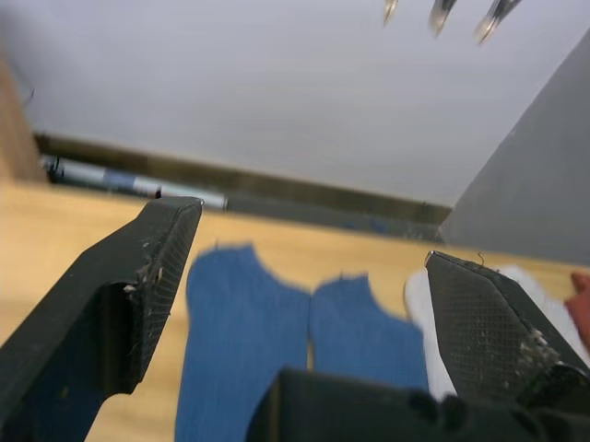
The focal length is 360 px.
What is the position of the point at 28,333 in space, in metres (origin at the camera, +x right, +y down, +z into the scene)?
(-0.041, 0.017, 0.055)

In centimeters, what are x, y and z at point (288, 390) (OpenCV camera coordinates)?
(-0.1, 2.5, 5.2)

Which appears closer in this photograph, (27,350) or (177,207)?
(27,350)

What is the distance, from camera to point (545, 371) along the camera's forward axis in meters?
0.061

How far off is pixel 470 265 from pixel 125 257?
78 mm

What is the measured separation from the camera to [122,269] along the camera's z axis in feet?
0.201

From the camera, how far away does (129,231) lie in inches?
2.83

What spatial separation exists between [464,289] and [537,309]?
0.055 feet

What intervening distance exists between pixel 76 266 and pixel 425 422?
2.43 inches

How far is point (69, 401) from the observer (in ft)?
0.189

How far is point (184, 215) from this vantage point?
0.268 ft

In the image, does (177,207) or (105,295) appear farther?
(177,207)

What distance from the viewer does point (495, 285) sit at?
0.251ft

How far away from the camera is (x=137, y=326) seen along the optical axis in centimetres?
6.3

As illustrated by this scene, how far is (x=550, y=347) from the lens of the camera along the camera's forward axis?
0.061 m

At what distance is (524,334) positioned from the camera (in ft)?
0.215

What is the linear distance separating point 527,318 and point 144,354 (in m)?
0.073

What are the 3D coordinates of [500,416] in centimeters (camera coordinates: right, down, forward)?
(3.0, 2.9, 5.3)
